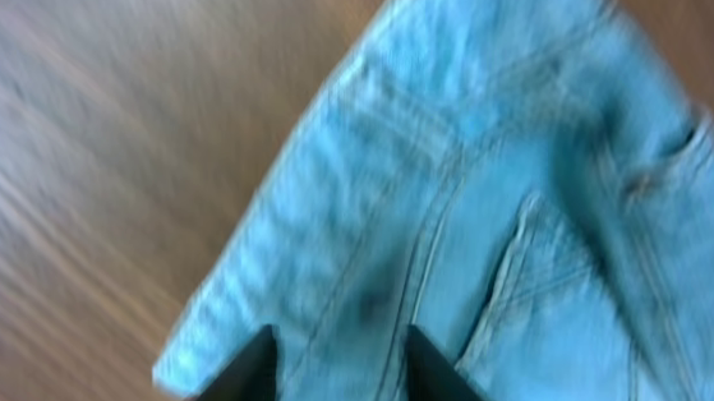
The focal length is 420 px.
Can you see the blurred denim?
Yes

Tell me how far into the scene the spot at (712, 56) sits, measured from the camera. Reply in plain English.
Roughly 20.6 cm from the viewpoint.

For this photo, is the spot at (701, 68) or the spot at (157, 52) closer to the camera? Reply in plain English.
The spot at (157, 52), by the look of it.

